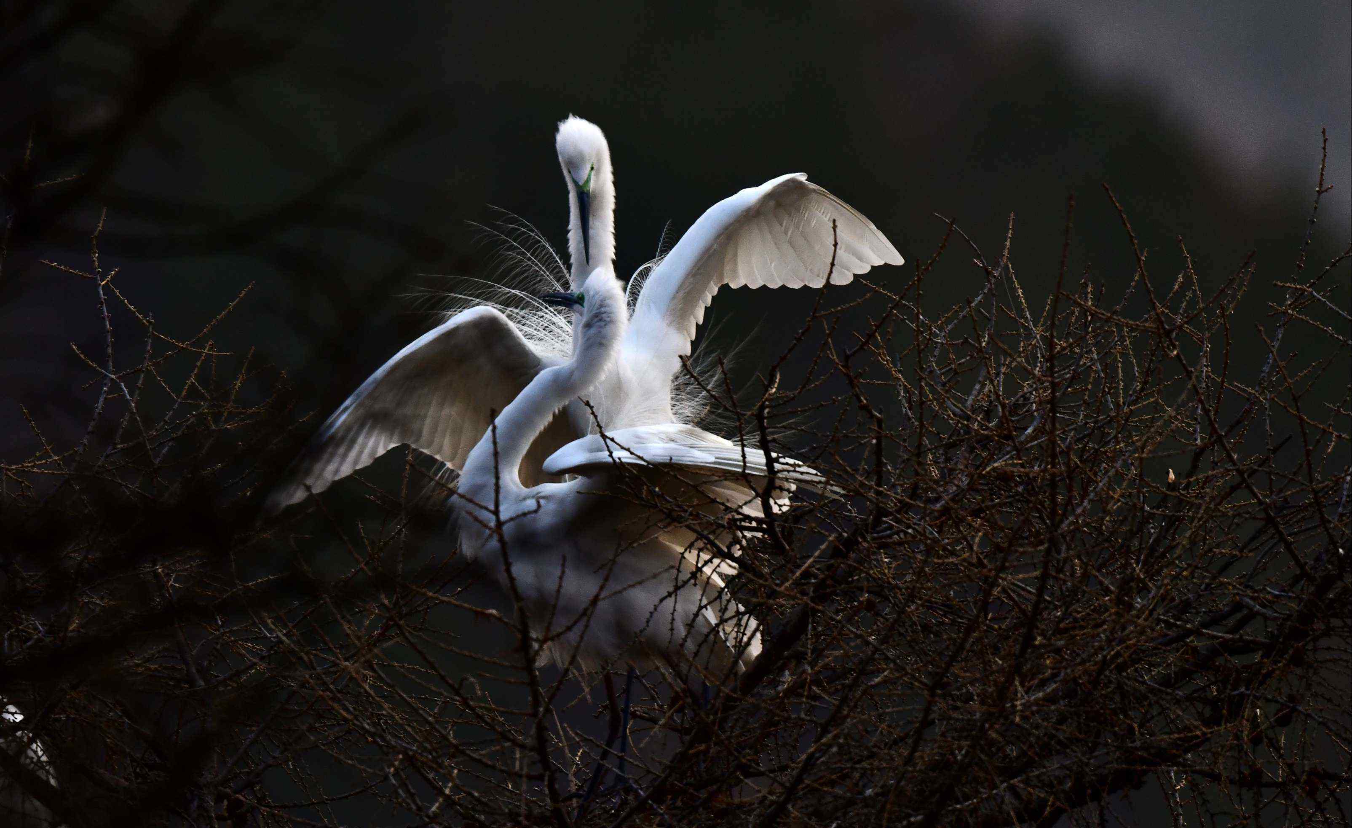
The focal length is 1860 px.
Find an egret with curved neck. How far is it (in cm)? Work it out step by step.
Pixel: (593, 532)
Edges: (544, 296), (653, 662)
Apparent span = √((653 − 544)² + (662 − 296)²) = 382 px
Physical span ≈ 52.4 cm
Distance = focal length × physical span / apparent span = 1860 × 52.4 / 382 = 255.1 cm
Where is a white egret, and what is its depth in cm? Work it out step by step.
Pixel: (648, 349)
Edges: (269, 501), (842, 203)
Apparent span = √((842 − 269)² + (501 − 203)²) = 646 px
Physical span ≈ 108.4 cm
Distance = focal length × physical span / apparent span = 1860 × 108.4 / 646 = 312.1 cm
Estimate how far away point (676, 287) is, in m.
3.025
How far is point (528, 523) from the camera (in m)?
2.550
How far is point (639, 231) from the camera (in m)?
4.424
